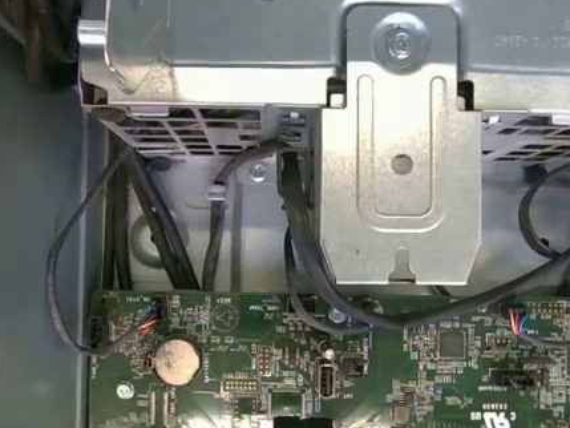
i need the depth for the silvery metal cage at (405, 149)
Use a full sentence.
The estimated depth of the silvery metal cage at (405, 149) from the camera is 159 millimetres.
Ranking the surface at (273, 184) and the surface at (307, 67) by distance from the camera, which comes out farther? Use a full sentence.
From the camera's viewpoint, the farther of the surface at (273, 184) and the surface at (307, 67) is the surface at (273, 184).
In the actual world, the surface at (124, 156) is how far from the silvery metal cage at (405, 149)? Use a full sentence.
The direct distance between the surface at (124, 156) and the silvery metal cage at (405, 149) works out to 124 millimetres.
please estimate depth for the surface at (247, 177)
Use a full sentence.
The camera is separated from the surface at (247, 177) by 251 millimetres.
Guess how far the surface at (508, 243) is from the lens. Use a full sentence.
The surface at (508, 243) has a depth from the camera of 255 millimetres.
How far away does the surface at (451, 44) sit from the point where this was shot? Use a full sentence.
From the lens, the surface at (451, 44) is about 162 millimetres away.
